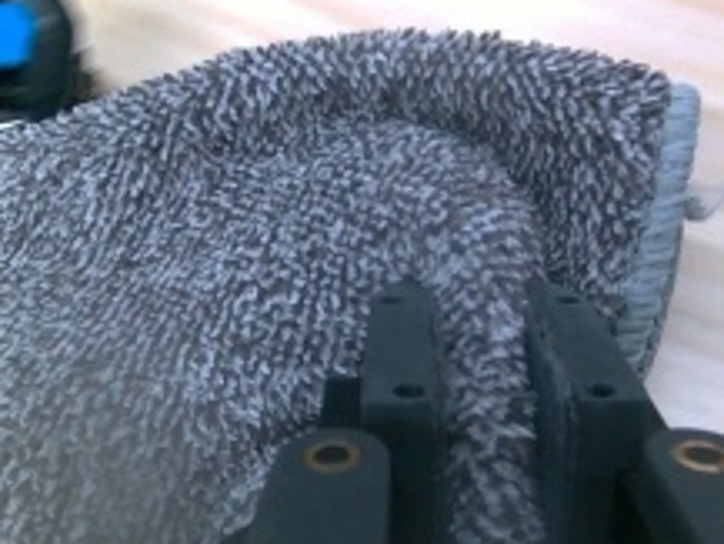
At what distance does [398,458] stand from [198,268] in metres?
0.05

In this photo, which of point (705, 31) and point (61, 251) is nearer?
point (61, 251)

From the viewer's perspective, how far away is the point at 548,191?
0.09m

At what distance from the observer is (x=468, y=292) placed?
8.5 centimetres

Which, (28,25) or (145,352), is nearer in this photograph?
(145,352)

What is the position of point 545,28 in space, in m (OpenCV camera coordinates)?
(0.044, -0.058, 0.171)

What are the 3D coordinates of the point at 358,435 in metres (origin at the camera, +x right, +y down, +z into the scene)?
(0.000, 0.016, 0.071)

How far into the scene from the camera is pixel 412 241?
92 mm

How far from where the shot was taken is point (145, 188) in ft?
0.39

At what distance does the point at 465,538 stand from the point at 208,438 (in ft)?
0.12

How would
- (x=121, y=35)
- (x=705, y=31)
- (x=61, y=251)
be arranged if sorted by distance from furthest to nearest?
(x=121, y=35) → (x=705, y=31) → (x=61, y=251)

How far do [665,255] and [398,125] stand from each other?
4.1 centimetres

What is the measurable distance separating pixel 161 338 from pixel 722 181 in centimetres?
11.3

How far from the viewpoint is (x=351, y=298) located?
93 millimetres

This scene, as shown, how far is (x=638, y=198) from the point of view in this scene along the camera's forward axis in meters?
0.09

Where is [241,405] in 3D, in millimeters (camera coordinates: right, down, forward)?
(-15, 17, 93)

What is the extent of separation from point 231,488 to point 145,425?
0.051ft

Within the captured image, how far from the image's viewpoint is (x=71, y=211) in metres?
0.12

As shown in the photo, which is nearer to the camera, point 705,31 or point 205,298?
point 205,298

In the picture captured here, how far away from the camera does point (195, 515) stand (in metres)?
0.09

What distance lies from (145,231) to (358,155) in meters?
0.04

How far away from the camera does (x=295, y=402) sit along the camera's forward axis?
9.1 cm

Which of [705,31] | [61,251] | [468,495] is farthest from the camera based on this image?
[705,31]
